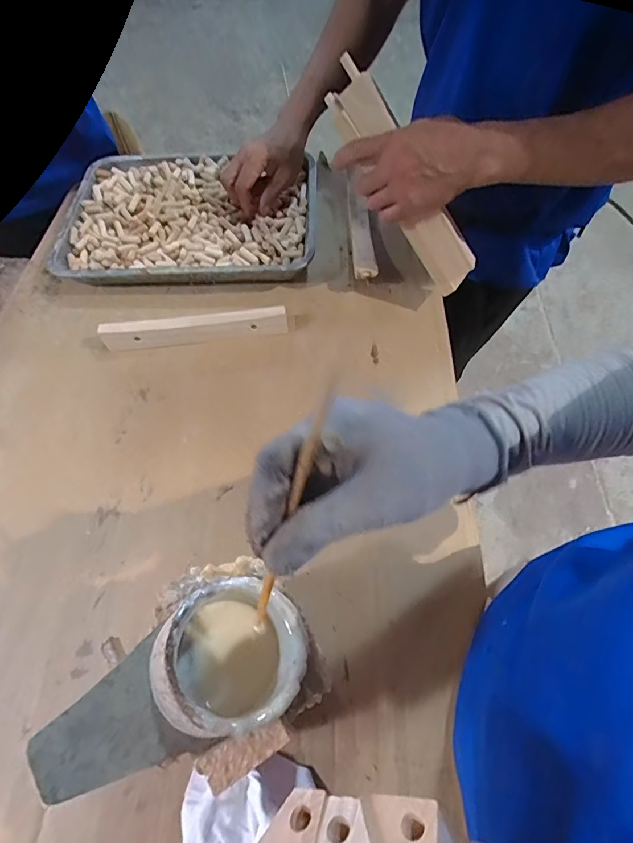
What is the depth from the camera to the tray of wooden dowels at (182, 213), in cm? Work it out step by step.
Edges: (57, 238), (315, 236)
True size across the line of sight ~ 41.9 cm
Apparent size = sqrt((315 - 57)**2 + (238 - 236)**2) = 258 px
Focal length ~ 440 px
Distance = focal length * true size / apparent size = 440 * 41.9 / 258 = 71.5 cm
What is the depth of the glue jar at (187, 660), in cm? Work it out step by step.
Edges: (229, 576), (228, 736)
True size across the line of sight ~ 10.2 cm
Apparent size = sqrt((229 - 228)**2 + (736 - 576)**2) = 160 px
Distance = focal length * true size / apparent size = 440 * 10.2 / 160 = 28.1 cm
